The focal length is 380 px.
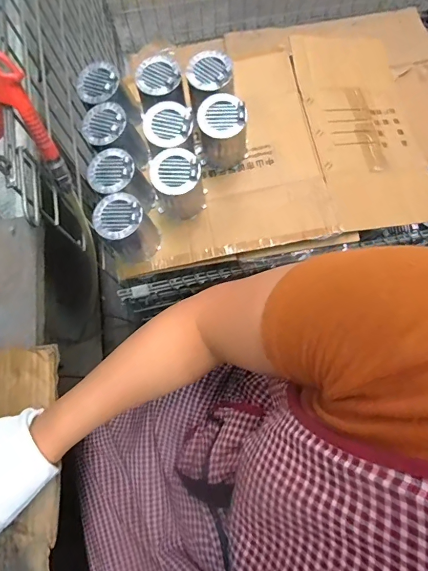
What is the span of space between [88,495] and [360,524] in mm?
537

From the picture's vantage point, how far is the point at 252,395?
1.459 feet

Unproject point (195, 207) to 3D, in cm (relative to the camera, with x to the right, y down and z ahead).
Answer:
(-3.7, -15.3, 75.3)

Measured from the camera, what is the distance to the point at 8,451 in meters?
0.358

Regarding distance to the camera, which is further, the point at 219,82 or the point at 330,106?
the point at 330,106

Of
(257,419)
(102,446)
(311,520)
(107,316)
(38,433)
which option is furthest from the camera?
(107,316)

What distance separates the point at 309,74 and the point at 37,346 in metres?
0.755

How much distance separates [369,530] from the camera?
19.7 cm

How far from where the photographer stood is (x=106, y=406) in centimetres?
38.5

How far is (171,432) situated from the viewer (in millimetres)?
531

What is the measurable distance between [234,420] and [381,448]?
25.2cm

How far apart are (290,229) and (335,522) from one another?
57.3 centimetres

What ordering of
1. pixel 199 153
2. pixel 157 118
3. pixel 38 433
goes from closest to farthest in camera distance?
pixel 38 433, pixel 157 118, pixel 199 153

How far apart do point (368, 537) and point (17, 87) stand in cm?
49.1

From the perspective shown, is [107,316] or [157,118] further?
[107,316]

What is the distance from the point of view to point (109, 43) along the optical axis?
3.676 ft

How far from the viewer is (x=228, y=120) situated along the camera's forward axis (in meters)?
0.679

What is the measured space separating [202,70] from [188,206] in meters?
0.244

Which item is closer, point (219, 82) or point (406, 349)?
point (406, 349)

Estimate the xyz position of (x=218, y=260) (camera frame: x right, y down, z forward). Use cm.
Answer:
(0.8, -4.8, 74.1)

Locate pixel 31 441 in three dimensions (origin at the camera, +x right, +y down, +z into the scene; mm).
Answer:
(-176, 150, 368)

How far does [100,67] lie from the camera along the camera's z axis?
0.721m

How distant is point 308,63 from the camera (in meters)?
0.811
